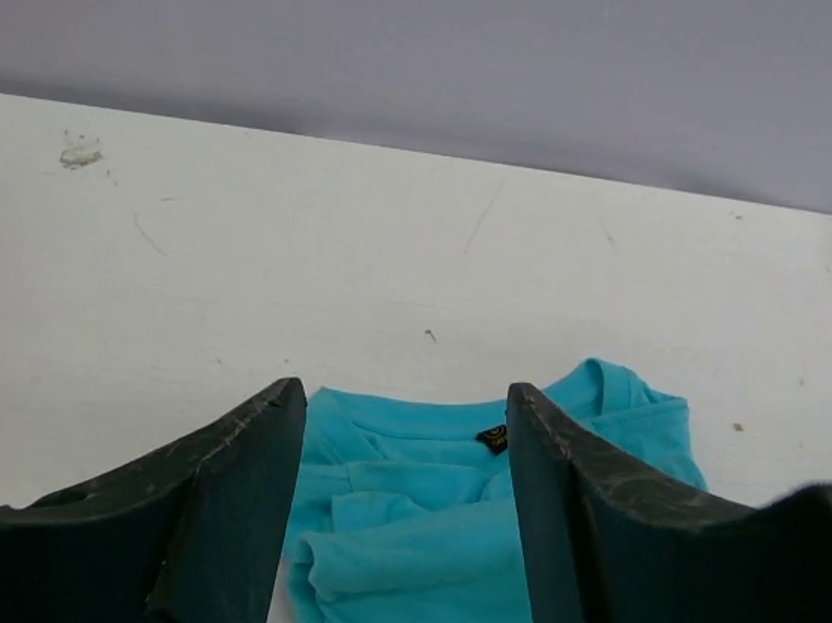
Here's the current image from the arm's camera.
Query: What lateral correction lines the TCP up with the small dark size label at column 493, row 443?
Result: 4 centimeters right, roughly.
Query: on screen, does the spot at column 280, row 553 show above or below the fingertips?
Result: In the photo, the spot at column 280, row 553 is below the fingertips.
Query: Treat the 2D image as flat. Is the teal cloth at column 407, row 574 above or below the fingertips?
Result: The teal cloth at column 407, row 574 appears below the fingertips in the 2D image.
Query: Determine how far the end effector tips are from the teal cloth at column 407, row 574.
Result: 14 centimeters.
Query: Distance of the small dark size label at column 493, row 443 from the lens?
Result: The camera is 33 centimeters from the small dark size label at column 493, row 443.
